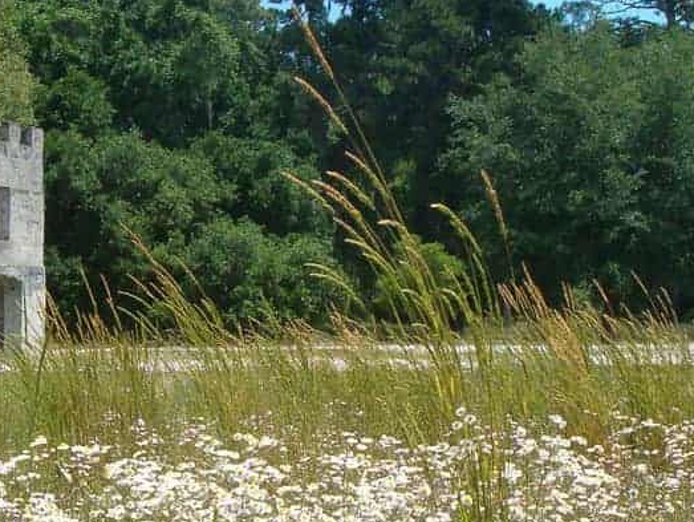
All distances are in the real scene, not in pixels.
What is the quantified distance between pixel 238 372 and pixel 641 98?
946 inches

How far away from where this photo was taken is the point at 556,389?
7744 mm

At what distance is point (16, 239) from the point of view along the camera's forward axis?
2058 centimetres

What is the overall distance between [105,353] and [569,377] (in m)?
2.82

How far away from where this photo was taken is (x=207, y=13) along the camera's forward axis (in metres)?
31.7

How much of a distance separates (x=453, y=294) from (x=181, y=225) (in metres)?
23.7

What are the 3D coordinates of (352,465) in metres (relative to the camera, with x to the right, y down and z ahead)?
(0.02, 0.73, 4.87)

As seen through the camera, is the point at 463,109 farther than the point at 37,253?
Yes

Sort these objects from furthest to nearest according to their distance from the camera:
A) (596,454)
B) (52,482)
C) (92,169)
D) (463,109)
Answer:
(463,109) → (92,169) → (596,454) → (52,482)

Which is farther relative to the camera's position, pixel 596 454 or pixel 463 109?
pixel 463 109

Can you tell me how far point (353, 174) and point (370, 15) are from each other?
4.06 m

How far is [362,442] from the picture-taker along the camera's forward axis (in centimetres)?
590

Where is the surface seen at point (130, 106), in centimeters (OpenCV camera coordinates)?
(-502, -358, 3154)

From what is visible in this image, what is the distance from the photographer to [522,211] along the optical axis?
1231 inches

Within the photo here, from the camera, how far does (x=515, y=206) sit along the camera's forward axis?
103ft

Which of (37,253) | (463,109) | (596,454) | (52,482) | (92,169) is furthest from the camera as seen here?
(463,109)

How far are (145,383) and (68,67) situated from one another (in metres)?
24.2

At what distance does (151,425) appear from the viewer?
25.1 feet

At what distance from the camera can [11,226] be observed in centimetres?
2043

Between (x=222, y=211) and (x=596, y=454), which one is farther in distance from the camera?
(x=222, y=211)

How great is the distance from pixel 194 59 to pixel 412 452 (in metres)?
26.4

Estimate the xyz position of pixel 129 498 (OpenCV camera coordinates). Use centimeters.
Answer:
(-79, 86, 486)

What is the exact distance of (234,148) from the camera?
102 ft
